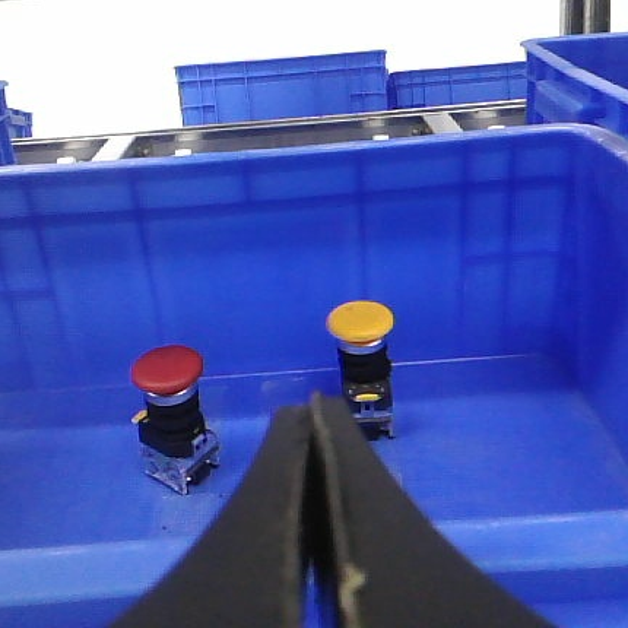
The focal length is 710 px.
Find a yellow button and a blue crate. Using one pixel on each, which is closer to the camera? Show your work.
Yellow button: at (355, 322), depth: about 39.4 cm
Blue crate: at (336, 83), depth: about 128.1 cm
Comparison: 39.4 < 128.1
Answer: yellow button
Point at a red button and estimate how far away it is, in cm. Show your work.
Location: (164, 371)
Opposite edges: (132, 370), (202, 370)
Size in the image = 202 - 132 = 70 px
True size: about 3.6 cm
Distance = focal length * true size / size in the image = 710 * 3.6 / 70 = 36.5 cm
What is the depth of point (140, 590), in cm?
14.8
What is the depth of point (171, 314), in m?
0.460
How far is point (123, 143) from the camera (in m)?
0.975
